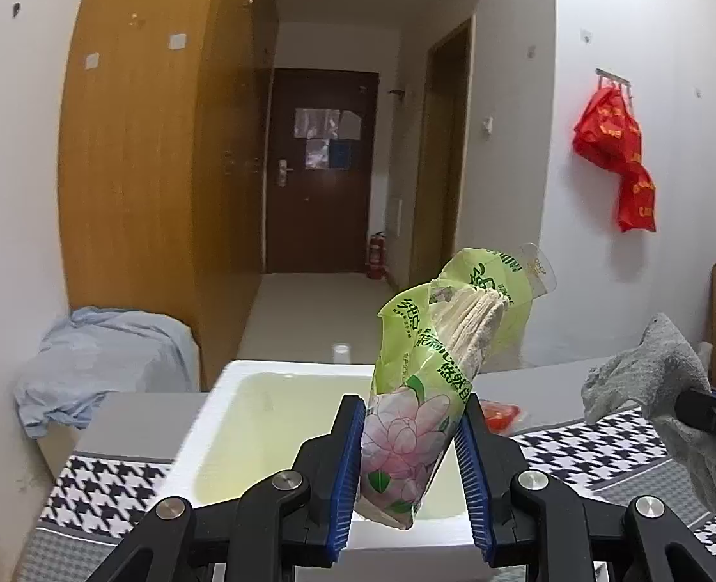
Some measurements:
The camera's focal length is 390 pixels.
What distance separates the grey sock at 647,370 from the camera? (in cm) 14.9 centimetres.
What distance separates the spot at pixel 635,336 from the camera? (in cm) 158.3 centimetres.
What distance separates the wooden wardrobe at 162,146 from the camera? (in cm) 118.4 centimetres.
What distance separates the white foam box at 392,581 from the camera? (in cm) 14.7 centimetres.
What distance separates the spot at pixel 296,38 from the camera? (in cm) 328.6 centimetres.
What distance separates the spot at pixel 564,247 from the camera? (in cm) 138.6 centimetres.
